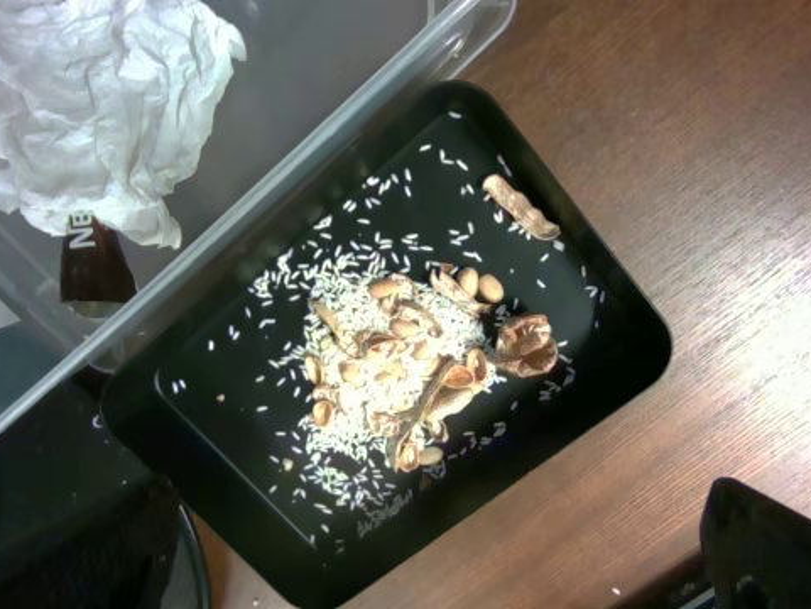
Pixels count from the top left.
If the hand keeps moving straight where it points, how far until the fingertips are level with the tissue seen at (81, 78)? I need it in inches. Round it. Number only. 7
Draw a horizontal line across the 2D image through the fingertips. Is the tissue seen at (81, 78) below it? no
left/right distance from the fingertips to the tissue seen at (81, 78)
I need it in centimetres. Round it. left 16
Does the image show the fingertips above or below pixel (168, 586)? above
